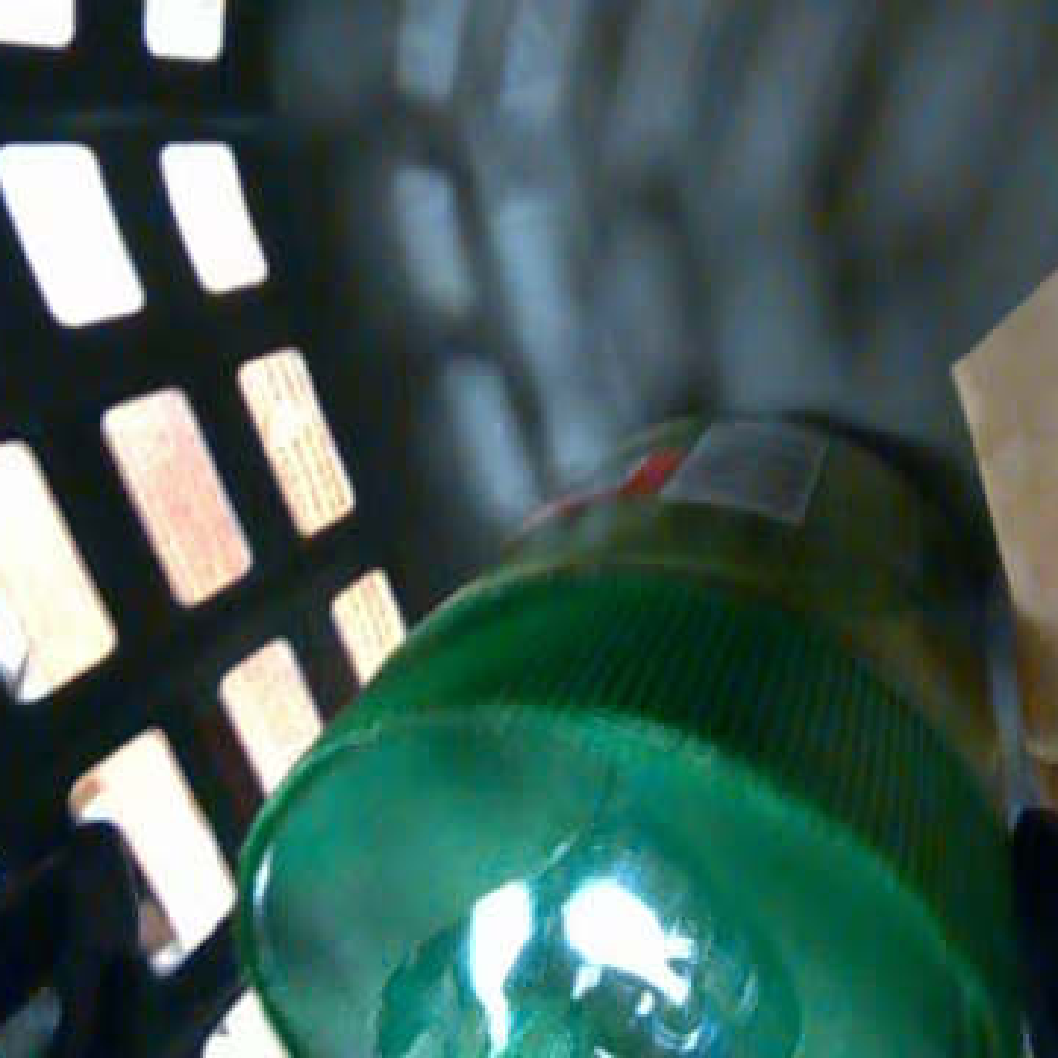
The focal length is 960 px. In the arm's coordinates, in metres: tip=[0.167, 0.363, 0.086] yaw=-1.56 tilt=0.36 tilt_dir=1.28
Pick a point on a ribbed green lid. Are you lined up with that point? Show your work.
Ribbed green lid: at (633, 841)
Where the gripper would land: (565, 868)
Gap right in the image: about 0.012 m
Gap up in the image: about 0.020 m
Image right, in the arm's axes = (cos(yaw), sin(yaw)) = (cos(-1.56), sin(-1.56)) = (0.011, -1.000)
Image up, in the arm's axes = (-sin(yaw), cos(yaw)) = (1.000, 0.011)
Move = gap right * image right + gap up * image up = 0.012 * (0.011, -1.000) + 0.020 * (1.000, 0.011) = (0.020, -0.012) m
New position = tip + move = (0.167, 0.363) + (0.020, -0.012) = (0.187, 0.351) m
Distance to move = sqrt(0.020^2 + (-0.012)^2) = 0.023 m
Lined up (within 0.02 m)? 0.023 >= 0.02, so no
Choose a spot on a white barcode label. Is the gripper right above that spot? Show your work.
White barcode label: at (750, 468)
Where the gripper would land: (565, 868)
Gap right in the image: about 0.010 m
Gap up in the image: about 0.033 m
Image right, in the arm's axes = (cos(yaw), sin(yaw)) = (cos(-1.56), sin(-1.56)) = (0.011, -1.000)
Image up, in the arm's axes = (-sin(yaw), cos(yaw)) = (1.000, 0.011)
Move = gap right * image right + gap up * image up = 0.010 * (0.011, -1.000) + 0.033 * (1.000, 0.011) = (0.033, -0.010) m
New position = tip + move = (0.167, 0.363) + (0.033, -0.010) = (0.200, 0.353) m
Distance to move = sqrt(0.033^2 + (-0.010)^2) = 0.034 m
Lined up (within 0.02 m)? 0.034 >= 0.02, so no
